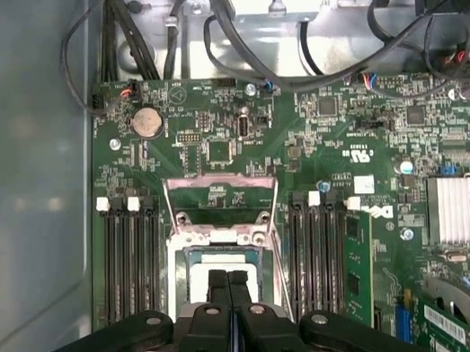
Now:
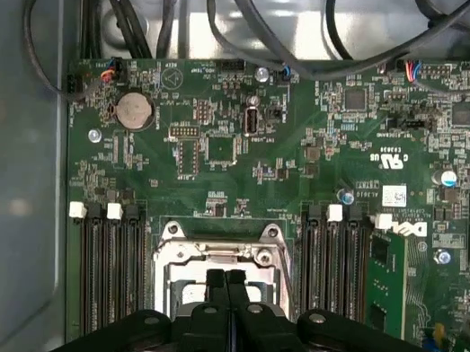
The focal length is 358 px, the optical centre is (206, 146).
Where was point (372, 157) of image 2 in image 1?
[344, 153]
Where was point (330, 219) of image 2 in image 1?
[310, 204]
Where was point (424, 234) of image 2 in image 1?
[391, 216]
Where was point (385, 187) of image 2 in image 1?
[356, 177]
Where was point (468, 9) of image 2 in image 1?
[410, 32]
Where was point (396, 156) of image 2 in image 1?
[364, 152]
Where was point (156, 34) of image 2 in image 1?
[163, 60]
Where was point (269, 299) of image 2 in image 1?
[264, 275]
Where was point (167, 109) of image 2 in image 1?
[174, 120]
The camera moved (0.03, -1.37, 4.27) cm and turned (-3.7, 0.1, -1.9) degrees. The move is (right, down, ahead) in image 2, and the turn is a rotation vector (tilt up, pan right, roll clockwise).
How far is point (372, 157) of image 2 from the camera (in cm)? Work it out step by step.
In image 1: (344, 153)
Lens distortion: small
Corrected for the turn = (344, 153) rotated by (3.7, -0.1, 1.9) degrees = (343, 134)
Parallax in x = 343 − 372 = -29 px
Pixels from centre = 343 − 206 = 137 px
Depth = (focal length × move right − pixels from centre × move ahead) ÷ parallax = (358 × 0.03 − 137 × 4.27) ÷ (-29) = (10.74 − 584.99) ÷ (-29) = -574.25 ÷ (-29) = 19.8 cm
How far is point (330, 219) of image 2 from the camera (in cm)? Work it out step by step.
In image 1: (310, 204)
Lens distortion: small
Corrected for the turn = (310, 204) rotated by (3.7, -0.1, 1.9) degrees = (307, 184)
Parallax in y = 184 − 219 = -35 px
Pixels from centre = 184 − 146 = 38 px
Depth = (focal length × move down − pixels from centre × move ahead) ÷ parallax = (358 × (-1.37) − 38 × 4.27) ÷ (-35) = (-490.46 − 162.26) ÷ (-35) = -652.72 ÷ (-35) = 18.6 cm
